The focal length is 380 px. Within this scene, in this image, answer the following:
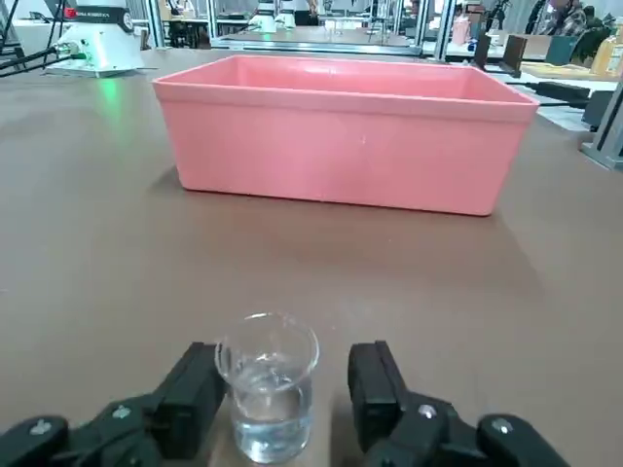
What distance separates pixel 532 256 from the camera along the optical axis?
28.9 centimetres

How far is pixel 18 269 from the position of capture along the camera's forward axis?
9.98 inches

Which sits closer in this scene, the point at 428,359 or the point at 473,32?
the point at 428,359

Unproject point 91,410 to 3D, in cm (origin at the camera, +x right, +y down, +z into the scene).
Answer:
(-10.0, 7.8, 16.8)

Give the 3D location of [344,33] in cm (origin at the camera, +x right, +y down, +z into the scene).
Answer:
(21.9, -151.0, 276.8)

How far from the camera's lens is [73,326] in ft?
0.693

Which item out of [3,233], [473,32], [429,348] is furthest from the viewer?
[473,32]

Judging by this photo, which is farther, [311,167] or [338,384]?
[311,167]

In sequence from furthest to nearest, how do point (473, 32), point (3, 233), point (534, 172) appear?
1. point (473, 32)
2. point (534, 172)
3. point (3, 233)

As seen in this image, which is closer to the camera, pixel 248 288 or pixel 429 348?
pixel 429 348

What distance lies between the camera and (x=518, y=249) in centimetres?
29.7

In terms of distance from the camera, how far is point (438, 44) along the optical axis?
1.526m

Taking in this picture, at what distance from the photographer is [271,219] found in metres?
0.326

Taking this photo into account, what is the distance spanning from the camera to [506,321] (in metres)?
0.226

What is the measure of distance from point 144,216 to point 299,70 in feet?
1.004

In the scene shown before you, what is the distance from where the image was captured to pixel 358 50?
6.784ft

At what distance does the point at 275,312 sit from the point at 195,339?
0.048 m

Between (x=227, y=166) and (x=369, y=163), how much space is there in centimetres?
13.0

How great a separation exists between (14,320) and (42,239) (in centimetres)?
9.4

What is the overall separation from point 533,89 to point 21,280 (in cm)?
110.4

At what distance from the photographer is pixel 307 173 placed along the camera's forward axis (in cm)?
34.2

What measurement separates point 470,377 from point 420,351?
2.7 cm

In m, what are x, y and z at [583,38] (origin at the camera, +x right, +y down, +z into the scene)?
(1.833, -1.358, 2.546)
